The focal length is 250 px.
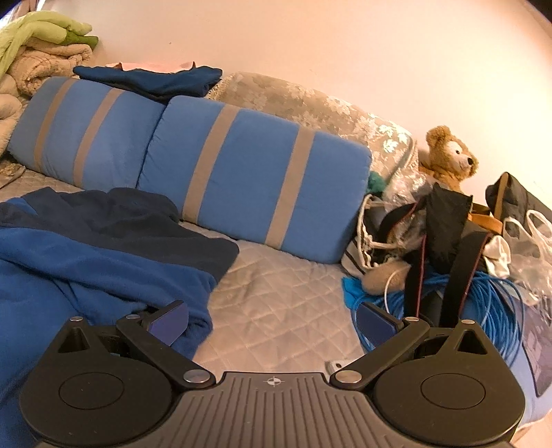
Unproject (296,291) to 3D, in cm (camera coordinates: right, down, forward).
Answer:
(4.2, 9.7, 50.5)

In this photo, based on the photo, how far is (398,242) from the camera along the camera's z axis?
0.55 m

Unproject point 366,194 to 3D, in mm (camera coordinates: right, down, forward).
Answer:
(240, -122, 648)

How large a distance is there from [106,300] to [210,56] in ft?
2.99

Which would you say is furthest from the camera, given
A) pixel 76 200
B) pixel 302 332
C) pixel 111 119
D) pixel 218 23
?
pixel 218 23

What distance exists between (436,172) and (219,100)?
2.369 ft

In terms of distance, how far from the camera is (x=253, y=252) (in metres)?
0.58

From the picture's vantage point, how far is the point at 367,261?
0.58 metres

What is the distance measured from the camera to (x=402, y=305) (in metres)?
0.46

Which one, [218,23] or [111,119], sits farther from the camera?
[218,23]

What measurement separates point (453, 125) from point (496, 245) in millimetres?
613

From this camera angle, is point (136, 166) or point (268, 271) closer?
point (268, 271)

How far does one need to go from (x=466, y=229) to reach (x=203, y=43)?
105.1cm

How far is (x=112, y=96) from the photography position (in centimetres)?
56.9

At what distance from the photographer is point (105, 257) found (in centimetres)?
28.3

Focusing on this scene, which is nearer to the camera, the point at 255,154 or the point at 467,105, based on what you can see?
the point at 255,154

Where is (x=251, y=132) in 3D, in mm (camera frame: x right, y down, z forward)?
(-56, -262, 597)

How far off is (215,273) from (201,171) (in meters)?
0.28

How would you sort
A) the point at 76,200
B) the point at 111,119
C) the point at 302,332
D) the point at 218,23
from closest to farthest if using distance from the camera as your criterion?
the point at 302,332 → the point at 76,200 → the point at 111,119 → the point at 218,23

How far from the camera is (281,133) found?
1.978 ft

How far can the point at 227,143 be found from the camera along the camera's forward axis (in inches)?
23.42

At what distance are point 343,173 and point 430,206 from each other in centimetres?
22.4

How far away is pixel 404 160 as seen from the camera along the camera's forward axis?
27.17 inches
